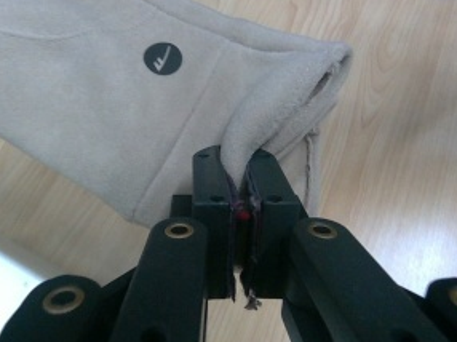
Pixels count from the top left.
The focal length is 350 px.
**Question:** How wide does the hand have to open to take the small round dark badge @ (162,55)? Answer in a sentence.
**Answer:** Side to side, the width of the small round dark badge @ (162,55) is about 1.7 centimeters.

